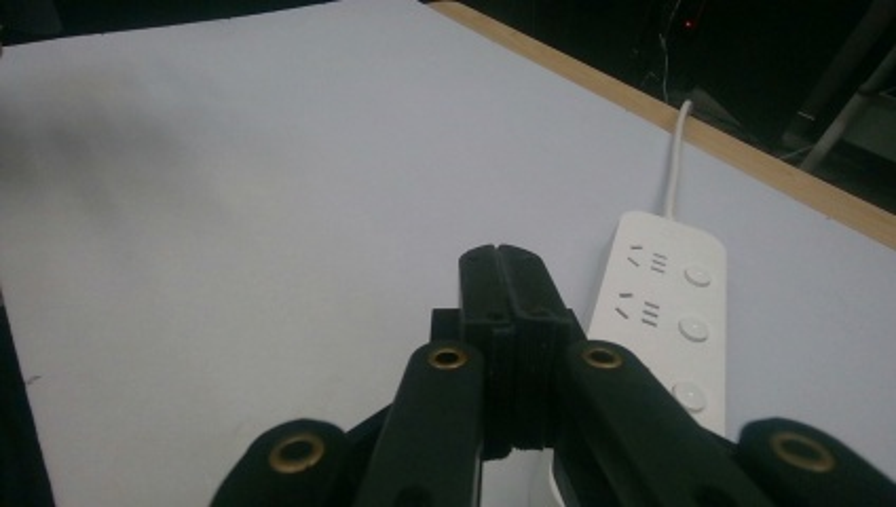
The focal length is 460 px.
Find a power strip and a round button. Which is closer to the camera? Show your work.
Power strip: pixel (660, 301), depth ≈ 24.6 cm
Round button: pixel (696, 398), depth ≈ 20.6 cm
Compare the depths: 20.6 < 24.6
Closer to the camera: round button
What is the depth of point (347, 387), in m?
0.23
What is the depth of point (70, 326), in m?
0.23
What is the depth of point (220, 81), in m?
0.43
